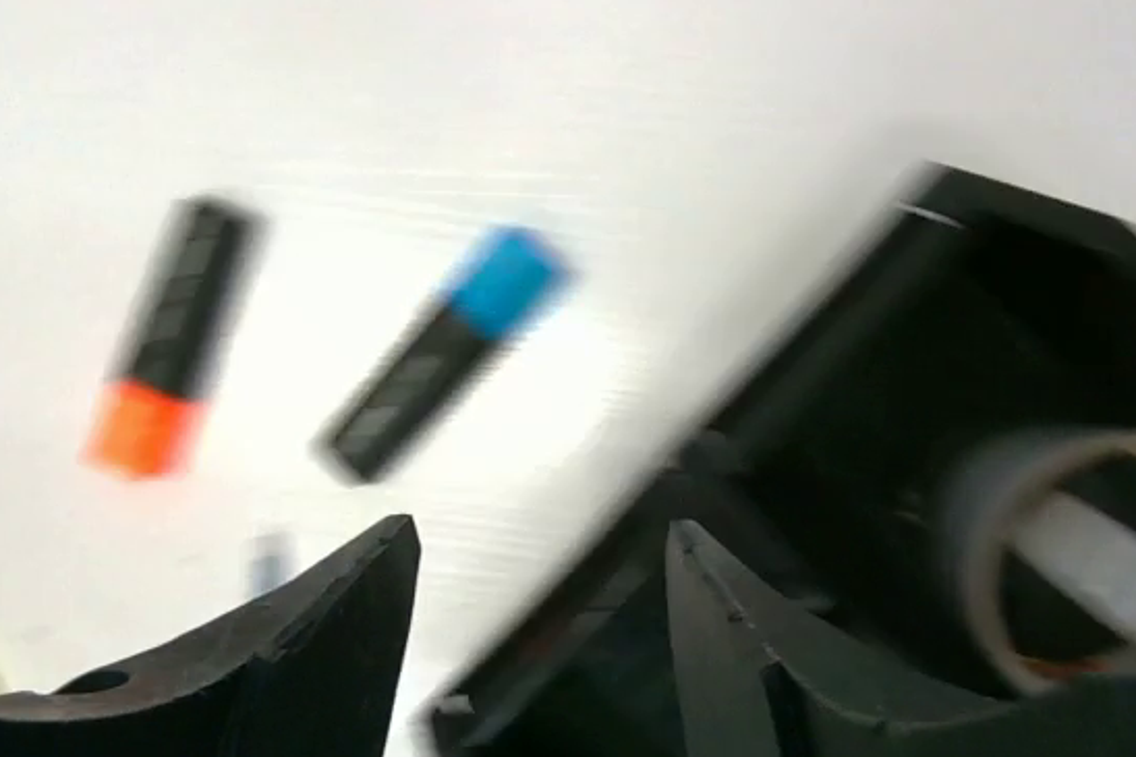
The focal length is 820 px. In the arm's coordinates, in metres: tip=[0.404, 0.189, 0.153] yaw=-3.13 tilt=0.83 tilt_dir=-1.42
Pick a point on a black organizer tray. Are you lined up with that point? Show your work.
Black organizer tray: at (1018, 222)
Where the gripper would land if it went straight down: (619, 469)
Offset right in the picture ≈ 0.109 m
Offset up in the picture ≈ 0.071 m
Picture right, in the arm's axes = (cos(yaw), sin(yaw)) = (cos(-3.13), sin(-3.13)) = (-1.000, -0.012)
Picture up, in the arm's axes = (-sin(yaw), cos(yaw)) = (0.012, -1.000)
Move = offset right × picture right + offset up × picture up = 0.109 × (-1.000, -0.012) + 0.071 × (0.012, -1.000) = (-0.108, -0.072) m
Target = tip + move = (0.404, 0.189) + (-0.108, -0.072) = (0.296, 0.117) m
Length of the move = √((-0.108)² + (-0.072)²) = 0.130 m
Lined up (within 0.02 m)? 0.130 ≥ 0.02, so no
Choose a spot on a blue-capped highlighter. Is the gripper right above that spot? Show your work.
Blue-capped highlighter: at (442, 349)
Where the gripper would land if it went straight down: (619, 469)
Offset right in the picture ≈ -0.060 m
Offset up in the picture ≈ 0.042 m
Picture right, in the arm's axes = (cos(yaw), sin(yaw)) = (cos(-3.13), sin(-3.13)) = (-1.000, -0.012)
Picture up, in the arm's axes = (-sin(yaw), cos(yaw)) = (0.012, -1.000)
Move = offset right × picture right + offset up × picture up = -0.060 × (-1.000, -0.012) + 0.042 × (0.012, -1.000) = (0.061, -0.041) m
Target = tip + move = (0.404, 0.189) + (0.061, -0.041) = (0.465, 0.148) m
Length of the move = √(0.061² + (-0.041)²) = 0.073 m
Lined up (within 0.02 m)? 0.073 ≥ 0.02, so no
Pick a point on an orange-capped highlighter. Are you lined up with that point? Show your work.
Orange-capped highlighter: at (168, 339)
Where the gripper would land if it went straight down: (619, 469)
Offset right in the picture ≈ -0.162 m
Offset up in the picture ≈ 0.047 m
Picture right, in the arm's axes = (cos(yaw), sin(yaw)) = (cos(-3.13), sin(-3.13)) = (-1.000, -0.012)
Picture up, in the arm's axes = (-sin(yaw), cos(yaw)) = (0.012, -1.000)
Move = offset right × picture right + offset up × picture up = -0.162 × (-1.000, -0.012) + 0.047 × (0.012, -1.000) = (0.163, -0.045) m
Target = tip + move = (0.404, 0.189) + (0.163, -0.045) = (0.567, 0.144) m
Length of the move = √(0.163² + (-0.045)²) = 0.169 m
Lined up (within 0.02 m)? 0.169 ≥ 0.02, so no
